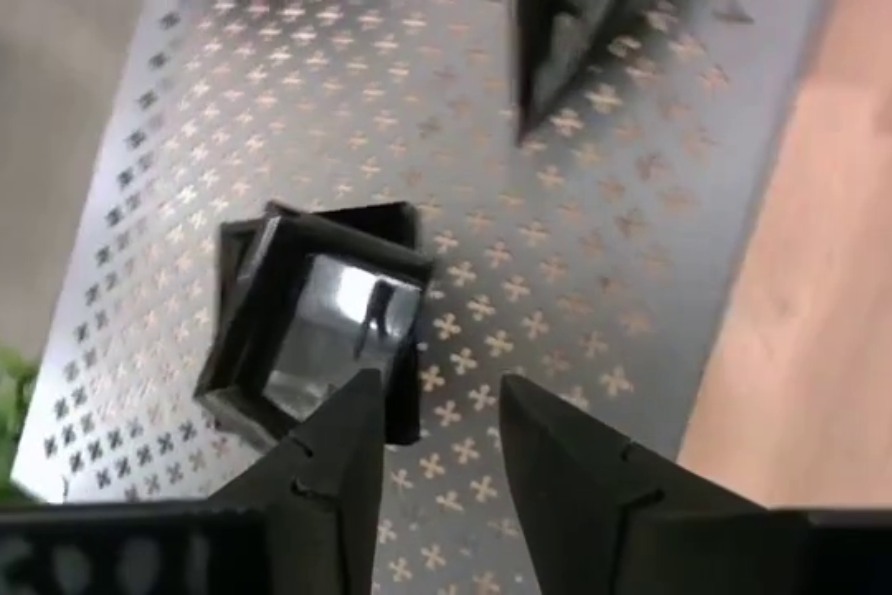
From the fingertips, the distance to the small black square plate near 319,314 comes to 5.4 cm.
